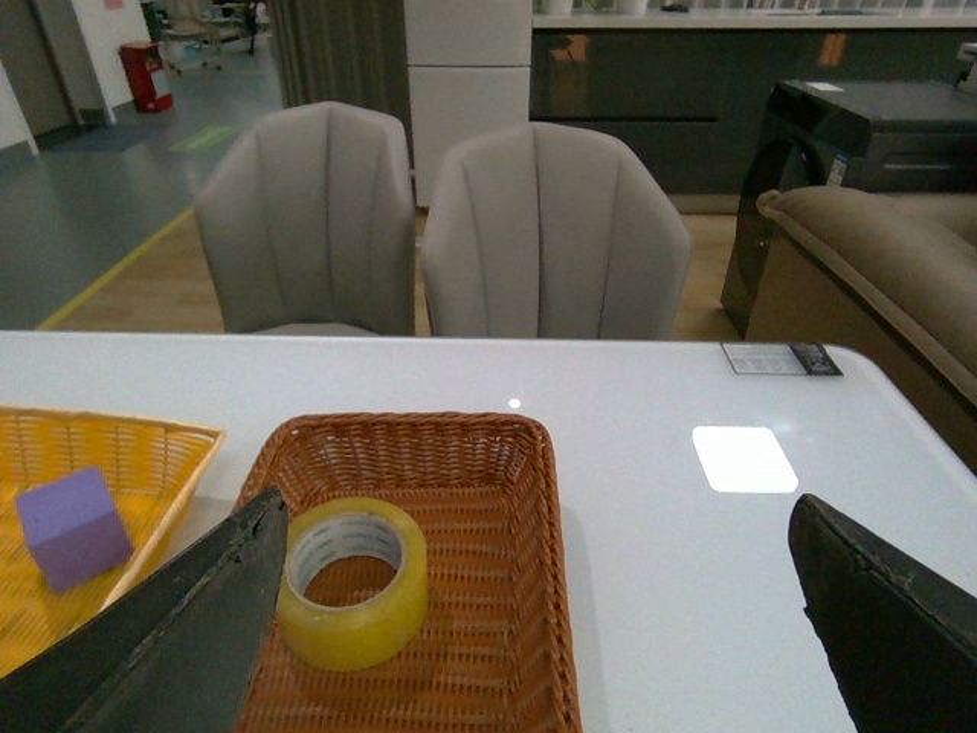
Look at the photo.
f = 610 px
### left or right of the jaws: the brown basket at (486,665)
Left.

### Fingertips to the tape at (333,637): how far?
Approx. 33.9 cm.

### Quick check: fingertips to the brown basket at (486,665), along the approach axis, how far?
Approx. 18.6 cm.

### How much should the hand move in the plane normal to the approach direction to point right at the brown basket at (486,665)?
Left: 1.1 cm, then down: 31.4 cm.

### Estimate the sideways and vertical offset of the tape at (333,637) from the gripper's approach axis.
Left: 10.8 cm, then down: 27.0 cm.

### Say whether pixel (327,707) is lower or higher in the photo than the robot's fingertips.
Lower.

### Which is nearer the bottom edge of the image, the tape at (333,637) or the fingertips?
The tape at (333,637).

